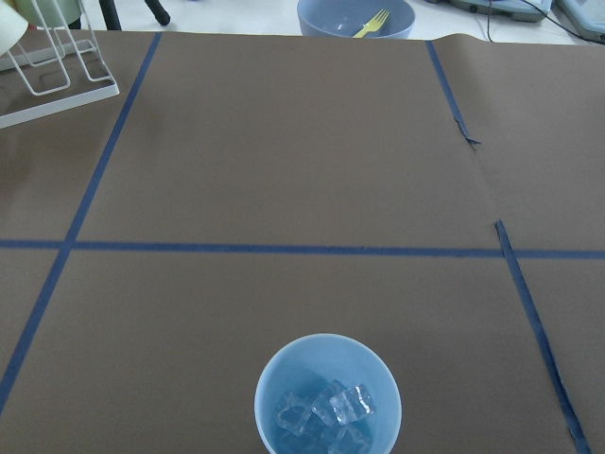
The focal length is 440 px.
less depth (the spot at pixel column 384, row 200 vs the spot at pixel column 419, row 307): spot at pixel column 419, row 307
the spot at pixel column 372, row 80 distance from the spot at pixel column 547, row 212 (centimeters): 27.4
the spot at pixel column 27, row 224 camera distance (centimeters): 40.9
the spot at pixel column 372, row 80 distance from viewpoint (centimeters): 58.1
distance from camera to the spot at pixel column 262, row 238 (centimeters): 40.7
